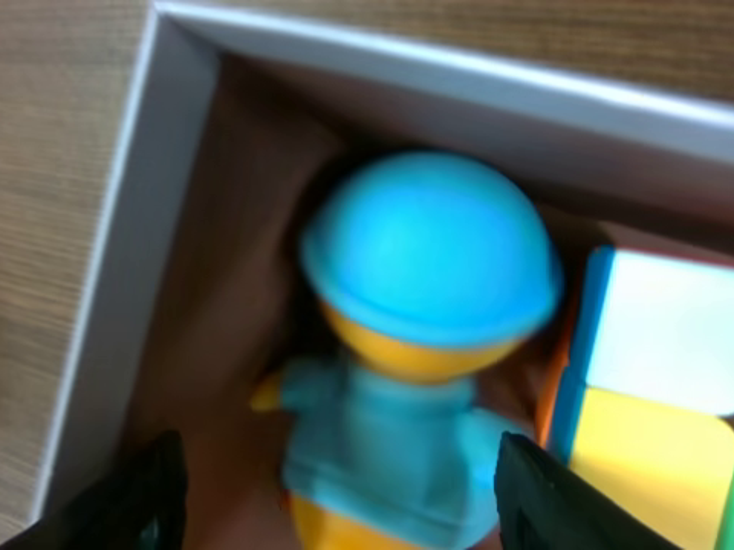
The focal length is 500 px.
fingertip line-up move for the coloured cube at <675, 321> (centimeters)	5.8 right, 2.8 up
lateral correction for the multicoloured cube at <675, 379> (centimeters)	5.7 right
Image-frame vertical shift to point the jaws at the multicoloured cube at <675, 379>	up
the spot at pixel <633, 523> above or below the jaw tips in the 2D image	below
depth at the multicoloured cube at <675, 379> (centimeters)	8.5
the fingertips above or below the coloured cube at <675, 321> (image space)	below
